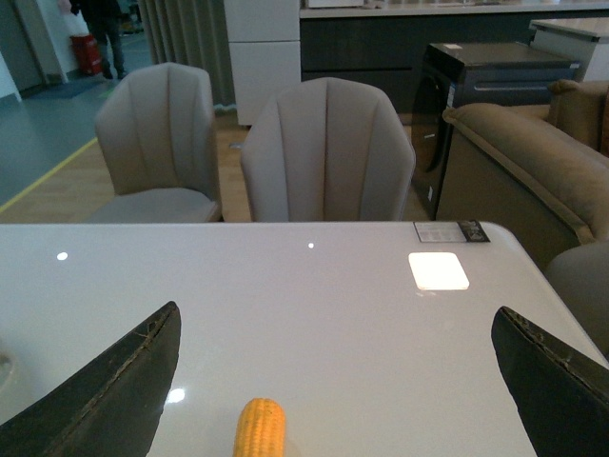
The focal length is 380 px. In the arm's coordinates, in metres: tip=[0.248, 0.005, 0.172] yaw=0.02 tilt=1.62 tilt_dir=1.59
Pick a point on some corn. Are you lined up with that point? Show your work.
Corn: pixel (259, 429)
Going straight down, the gripper lands: below the picture
Gap right in the picture: about -0.061 m
Gap up in the picture: about 0.158 m
Picture right, in the arm's axes = (cos(yaw), sin(yaw)) = (cos(0.02), sin(0.02)) = (1.000, 0.020)
Picture up, in the arm's axes = (-sin(yaw), cos(yaw)) = (-0.020, 1.000)
Move = gap right * picture right + gap up * picture up = -0.061 * (1.000, 0.020) + 0.158 * (-0.020, 1.000) = (-0.064, 0.157) m
Target = tip + move = (0.248, 0.005) + (-0.064, 0.157) = (0.184, 0.162) m
Length of the move = sqrt((-0.064)^2 + 0.157^2) = 0.170 m
Lined up (within 0.02 m)? 0.170 >= 0.02, so no
